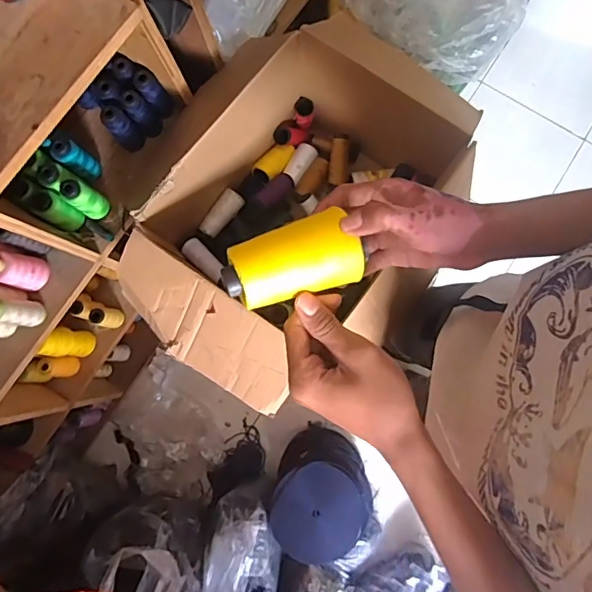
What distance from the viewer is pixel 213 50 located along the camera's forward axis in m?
0.806

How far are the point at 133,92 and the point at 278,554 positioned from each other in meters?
1.097

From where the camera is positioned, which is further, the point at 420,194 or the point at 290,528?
the point at 290,528

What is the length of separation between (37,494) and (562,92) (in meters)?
1.889

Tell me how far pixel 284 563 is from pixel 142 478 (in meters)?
0.446

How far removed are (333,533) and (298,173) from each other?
0.867 meters

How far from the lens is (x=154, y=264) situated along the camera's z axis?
0.740 meters

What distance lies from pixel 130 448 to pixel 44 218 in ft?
2.810

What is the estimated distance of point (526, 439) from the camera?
13.77 inches

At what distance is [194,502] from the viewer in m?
1.387

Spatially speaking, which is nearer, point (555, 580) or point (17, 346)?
point (555, 580)

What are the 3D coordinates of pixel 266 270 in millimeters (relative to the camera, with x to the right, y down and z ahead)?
(-21, -22, 352)

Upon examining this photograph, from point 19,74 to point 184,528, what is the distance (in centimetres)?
104.6

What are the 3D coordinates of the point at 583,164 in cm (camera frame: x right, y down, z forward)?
(98.7, -45.7, 155.0)

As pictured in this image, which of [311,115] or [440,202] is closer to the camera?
[440,202]

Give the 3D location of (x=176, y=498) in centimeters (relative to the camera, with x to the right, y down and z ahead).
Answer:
(-31.0, 51.7, 135.5)

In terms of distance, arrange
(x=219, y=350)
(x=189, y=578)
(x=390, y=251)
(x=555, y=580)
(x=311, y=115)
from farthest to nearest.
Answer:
(x=189, y=578), (x=311, y=115), (x=219, y=350), (x=390, y=251), (x=555, y=580)

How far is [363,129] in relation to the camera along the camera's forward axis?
975mm

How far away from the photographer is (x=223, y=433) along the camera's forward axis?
4.734 ft

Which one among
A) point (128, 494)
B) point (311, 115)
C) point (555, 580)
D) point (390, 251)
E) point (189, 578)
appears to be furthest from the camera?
point (128, 494)

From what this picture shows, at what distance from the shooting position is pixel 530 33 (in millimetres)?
1434

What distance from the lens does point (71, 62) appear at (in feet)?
1.904

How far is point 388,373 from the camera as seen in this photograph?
35.4cm
